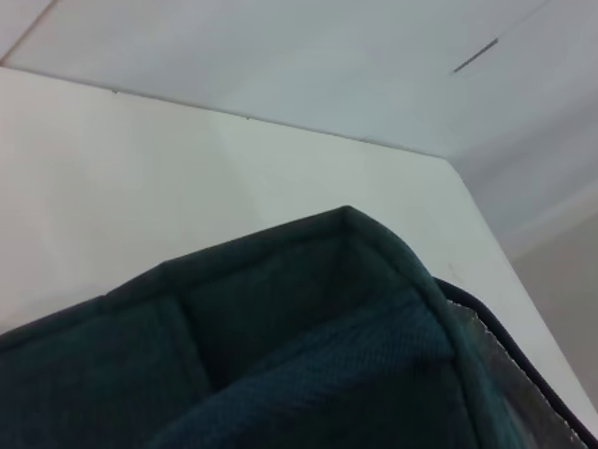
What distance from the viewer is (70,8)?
0.406m

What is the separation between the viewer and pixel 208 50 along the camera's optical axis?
1.614 ft

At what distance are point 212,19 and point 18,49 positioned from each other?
0.108m

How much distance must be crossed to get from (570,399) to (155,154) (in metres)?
0.513

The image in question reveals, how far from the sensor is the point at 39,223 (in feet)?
1.282

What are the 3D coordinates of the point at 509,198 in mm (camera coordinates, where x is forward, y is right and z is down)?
(1174, 299, -36)

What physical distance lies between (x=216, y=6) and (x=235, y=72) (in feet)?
0.260

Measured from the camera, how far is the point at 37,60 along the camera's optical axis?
1.414 feet

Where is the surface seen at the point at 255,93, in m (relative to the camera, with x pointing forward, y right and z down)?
(0.566, -0.030, -0.090)

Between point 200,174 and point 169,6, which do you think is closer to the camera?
point 169,6

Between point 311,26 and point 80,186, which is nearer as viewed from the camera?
point 80,186

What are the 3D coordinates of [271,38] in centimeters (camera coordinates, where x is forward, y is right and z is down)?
(50.9, -1.7, -11.5)

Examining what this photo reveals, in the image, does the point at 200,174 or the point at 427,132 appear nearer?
the point at 200,174

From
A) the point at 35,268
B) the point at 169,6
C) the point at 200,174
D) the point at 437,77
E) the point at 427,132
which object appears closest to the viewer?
the point at 35,268

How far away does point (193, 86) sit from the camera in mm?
523

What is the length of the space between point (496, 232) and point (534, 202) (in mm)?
105

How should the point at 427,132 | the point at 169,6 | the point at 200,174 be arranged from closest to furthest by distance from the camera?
1. the point at 169,6
2. the point at 200,174
3. the point at 427,132

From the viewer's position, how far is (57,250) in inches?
15.37

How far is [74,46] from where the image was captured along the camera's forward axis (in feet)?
1.426

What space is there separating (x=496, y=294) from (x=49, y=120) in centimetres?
49.8

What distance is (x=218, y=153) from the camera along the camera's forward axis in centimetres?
54.4

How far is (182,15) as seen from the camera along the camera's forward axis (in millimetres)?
448

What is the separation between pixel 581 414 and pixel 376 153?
0.324 metres
